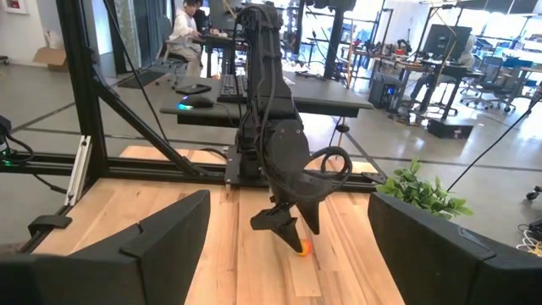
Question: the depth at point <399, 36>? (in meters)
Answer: About 4.134 meters

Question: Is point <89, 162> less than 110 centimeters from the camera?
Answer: Yes

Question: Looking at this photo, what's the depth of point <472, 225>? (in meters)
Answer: About 2.160 meters

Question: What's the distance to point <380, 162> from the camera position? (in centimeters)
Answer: About 305.0 centimeters

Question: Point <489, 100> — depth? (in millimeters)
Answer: About 4851 millimeters

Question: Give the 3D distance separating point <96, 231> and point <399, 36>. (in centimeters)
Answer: About 471.2 centimeters

